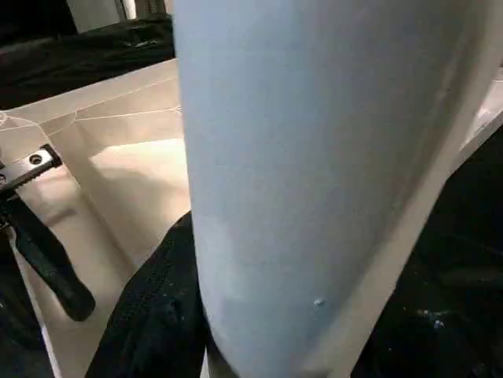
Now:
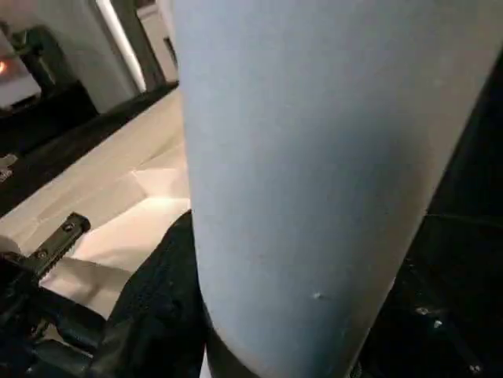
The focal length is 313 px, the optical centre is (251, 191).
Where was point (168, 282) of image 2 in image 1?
on the gripper
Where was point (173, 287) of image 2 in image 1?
on the gripper
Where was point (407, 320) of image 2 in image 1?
on the gripper
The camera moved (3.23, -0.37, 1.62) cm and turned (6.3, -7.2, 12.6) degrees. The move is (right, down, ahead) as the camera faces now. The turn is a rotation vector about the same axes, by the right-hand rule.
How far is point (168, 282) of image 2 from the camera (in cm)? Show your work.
Match in image 1: it moves with the camera, so can't triangulate
Estimated depth ~ 6.9 cm
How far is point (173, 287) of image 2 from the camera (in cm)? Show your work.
Match in image 1: it moves with the camera, so can't triangulate
Estimated depth ~ 6.8 cm
